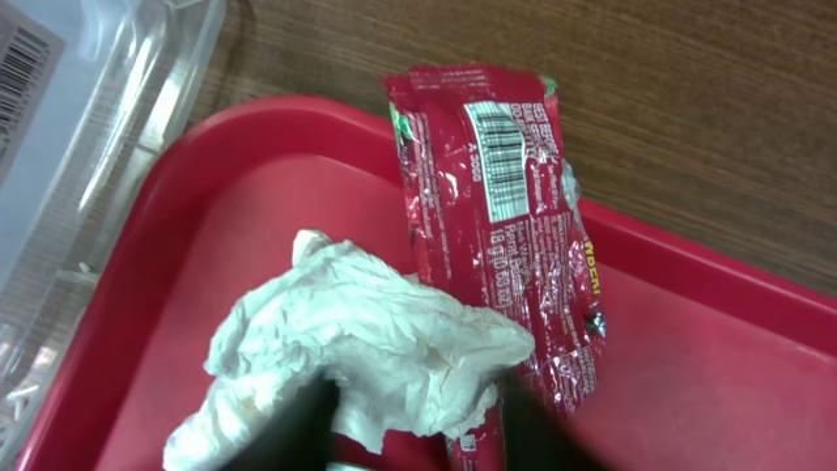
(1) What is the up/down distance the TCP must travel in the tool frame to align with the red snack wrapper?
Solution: up by 21 mm
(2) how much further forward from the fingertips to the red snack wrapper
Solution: 35 mm
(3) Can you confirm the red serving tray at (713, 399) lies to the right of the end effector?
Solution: yes
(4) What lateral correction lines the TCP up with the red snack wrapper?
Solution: right by 22 mm
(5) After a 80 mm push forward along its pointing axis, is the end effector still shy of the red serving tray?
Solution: no
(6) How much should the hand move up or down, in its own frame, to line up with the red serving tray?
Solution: down by 47 mm
